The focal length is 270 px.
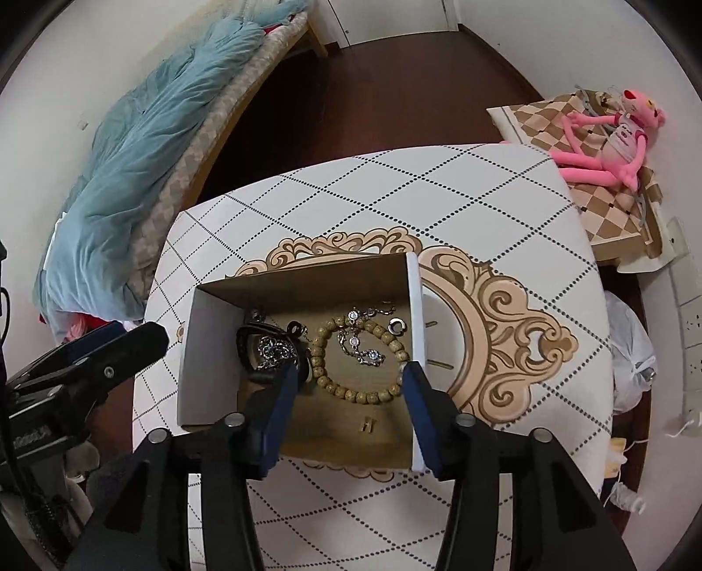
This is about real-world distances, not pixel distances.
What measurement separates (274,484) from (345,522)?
73 millimetres

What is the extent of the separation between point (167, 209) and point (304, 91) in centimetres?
132.7

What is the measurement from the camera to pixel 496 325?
0.185 m

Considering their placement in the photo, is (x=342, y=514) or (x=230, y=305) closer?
(x=342, y=514)

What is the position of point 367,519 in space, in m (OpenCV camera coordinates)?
(0.015, 0.178, 0.165)

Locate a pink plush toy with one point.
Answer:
(610, 136)

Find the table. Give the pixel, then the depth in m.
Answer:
(505, 185), 0.216 m

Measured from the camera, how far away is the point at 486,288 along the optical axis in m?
0.196

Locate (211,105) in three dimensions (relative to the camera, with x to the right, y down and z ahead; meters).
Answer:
(-0.398, -0.559, 0.560)

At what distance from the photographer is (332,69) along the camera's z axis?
51.39 inches

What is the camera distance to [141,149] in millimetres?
395

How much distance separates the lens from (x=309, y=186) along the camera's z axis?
295mm

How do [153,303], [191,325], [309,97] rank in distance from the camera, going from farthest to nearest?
[309,97]
[153,303]
[191,325]

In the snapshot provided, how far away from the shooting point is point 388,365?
7.91 inches

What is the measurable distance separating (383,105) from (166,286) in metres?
1.165

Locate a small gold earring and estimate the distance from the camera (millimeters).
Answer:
[367,424], 192 millimeters

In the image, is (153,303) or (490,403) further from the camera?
(153,303)

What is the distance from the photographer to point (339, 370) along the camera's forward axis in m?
0.213

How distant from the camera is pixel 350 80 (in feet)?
3.850

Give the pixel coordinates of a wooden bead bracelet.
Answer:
(351, 391)

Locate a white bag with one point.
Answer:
[632,356]

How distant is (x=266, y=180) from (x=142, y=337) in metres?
0.288

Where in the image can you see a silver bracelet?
[354,342]
